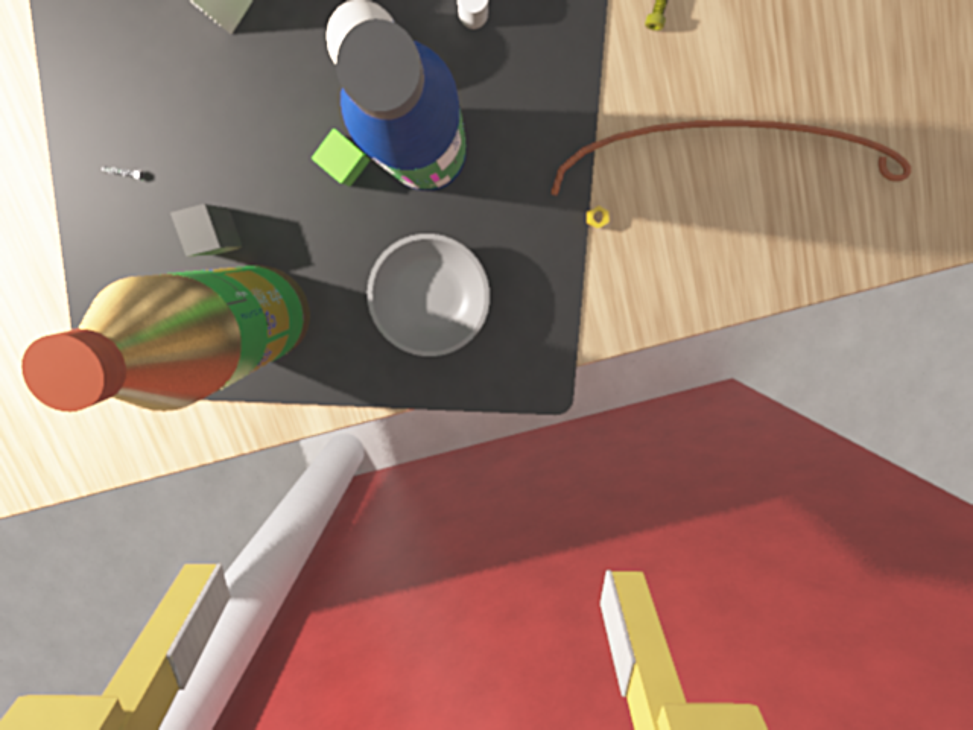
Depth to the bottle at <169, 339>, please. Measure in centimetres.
I'd say 22.8 centimeters.
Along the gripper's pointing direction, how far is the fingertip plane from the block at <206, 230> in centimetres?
The block at <206, 230> is 24.0 centimeters ahead.
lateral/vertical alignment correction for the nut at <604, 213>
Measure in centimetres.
9.9 centimeters to the right and 4.0 centimeters up to line up with the nut at <604, 213>.
